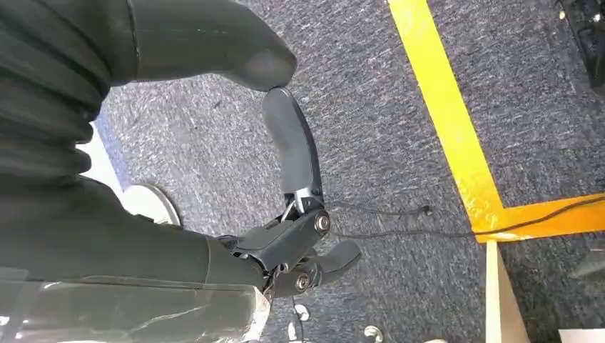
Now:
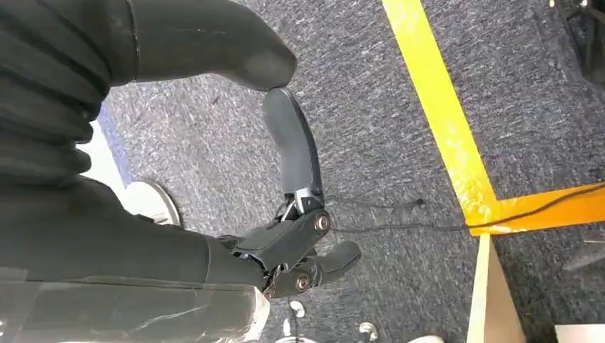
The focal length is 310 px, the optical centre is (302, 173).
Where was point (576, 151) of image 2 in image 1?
[583, 161]
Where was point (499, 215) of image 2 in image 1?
[506, 222]
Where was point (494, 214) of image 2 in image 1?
[500, 222]
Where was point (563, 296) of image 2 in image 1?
[568, 301]
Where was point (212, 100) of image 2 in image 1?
[214, 104]
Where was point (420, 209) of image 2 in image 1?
[426, 215]
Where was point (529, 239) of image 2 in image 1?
[535, 246]
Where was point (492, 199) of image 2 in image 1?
[499, 206]
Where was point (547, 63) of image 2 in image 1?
[556, 75]
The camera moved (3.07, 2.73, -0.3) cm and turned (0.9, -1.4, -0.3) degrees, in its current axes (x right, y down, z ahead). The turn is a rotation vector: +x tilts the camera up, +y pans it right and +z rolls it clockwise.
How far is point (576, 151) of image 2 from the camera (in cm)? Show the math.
Match in image 1: (583, 161)
Lens distortion: small
With the camera's turn undone = (583, 161) rotated by (-0.9, 1.4, 0.3) degrees = (597, 167)
Parallax in x = 597 - 576 = 21 px
Pixels from centre = 597 - 302 = 295 px
Depth = (focal length * move right - pixels from centre * move ahead) / parallax = (310 * 3.07 - 295 * (-0.3)) / 21 = (951.7 - (-88.5)) / 21 = 1040.2 / 21 = 49.5 cm
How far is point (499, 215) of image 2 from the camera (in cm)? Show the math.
Match in image 1: (506, 222)
Lens distortion: small
With the camera's turn undone = (506, 222) rotated by (-0.9, 1.4, 0.3) degrees = (517, 229)
Parallax in x = 517 - 499 = 18 px
Pixels from centre = 517 - 302 = 215 px
Depth = (focal length * move right - pixels from centre * move ahead) / parallax = (310 * 3.07 - 215 * (-0.3)) / 18 = (951.7 - (-64.5)) / 18 = 1016.2 / 18 = 56.5 cm
